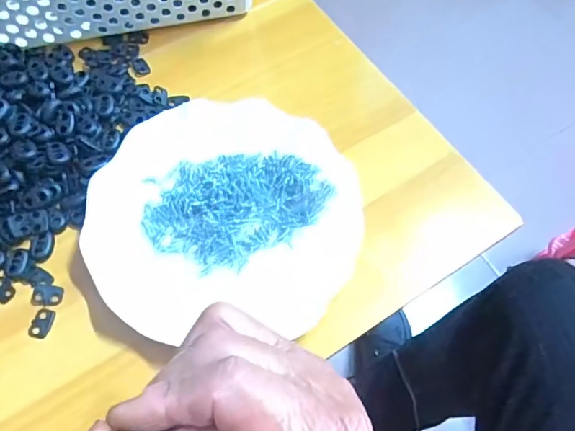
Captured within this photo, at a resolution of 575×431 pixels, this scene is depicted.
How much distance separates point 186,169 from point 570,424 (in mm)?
346

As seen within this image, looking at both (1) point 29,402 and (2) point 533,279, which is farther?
(2) point 533,279

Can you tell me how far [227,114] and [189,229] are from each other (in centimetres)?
9.7

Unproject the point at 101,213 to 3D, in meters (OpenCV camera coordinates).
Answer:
(-0.128, -0.001, 0.324)

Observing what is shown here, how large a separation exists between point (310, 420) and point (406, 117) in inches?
11.63

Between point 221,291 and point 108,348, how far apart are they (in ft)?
0.265

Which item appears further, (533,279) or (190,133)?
(533,279)

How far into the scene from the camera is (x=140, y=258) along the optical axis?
1.050ft

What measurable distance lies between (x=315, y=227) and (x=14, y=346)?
0.690 feet

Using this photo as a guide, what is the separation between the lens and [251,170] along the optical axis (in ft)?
1.151

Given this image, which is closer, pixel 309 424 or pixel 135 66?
pixel 309 424

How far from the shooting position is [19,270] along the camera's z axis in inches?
12.62

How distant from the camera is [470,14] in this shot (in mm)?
1967

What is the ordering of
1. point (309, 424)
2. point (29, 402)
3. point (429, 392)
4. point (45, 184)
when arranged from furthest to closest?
point (429, 392) → point (45, 184) → point (29, 402) → point (309, 424)

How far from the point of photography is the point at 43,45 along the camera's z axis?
0.406m

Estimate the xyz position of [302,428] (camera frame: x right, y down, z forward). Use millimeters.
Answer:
(5, 65, 144)

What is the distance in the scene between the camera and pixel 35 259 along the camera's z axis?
0.325 m

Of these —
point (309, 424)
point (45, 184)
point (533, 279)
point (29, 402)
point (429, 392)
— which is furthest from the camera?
point (429, 392)

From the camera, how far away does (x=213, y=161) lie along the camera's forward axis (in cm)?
35.9

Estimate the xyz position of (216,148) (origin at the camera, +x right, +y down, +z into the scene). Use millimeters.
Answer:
(-54, -52, 361)

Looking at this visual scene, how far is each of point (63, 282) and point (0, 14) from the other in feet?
0.732

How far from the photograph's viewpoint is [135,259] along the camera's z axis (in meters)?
0.318

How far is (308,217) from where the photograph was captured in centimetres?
33.5
